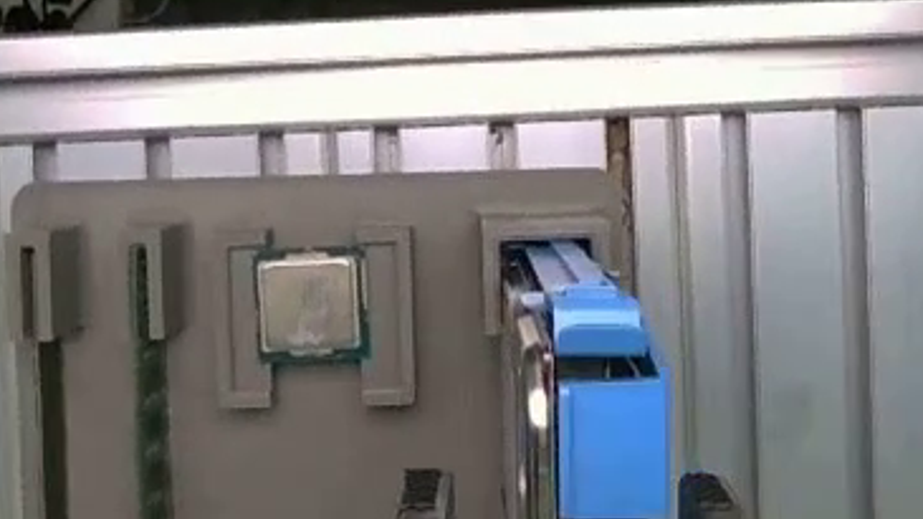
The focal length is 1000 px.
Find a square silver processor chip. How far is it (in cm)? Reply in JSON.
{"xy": [312, 320], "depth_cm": 32.7}
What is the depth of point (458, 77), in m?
0.346
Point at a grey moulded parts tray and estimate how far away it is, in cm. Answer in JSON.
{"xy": [256, 350], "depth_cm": 32.9}
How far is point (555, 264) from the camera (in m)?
0.260
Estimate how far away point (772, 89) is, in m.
0.345
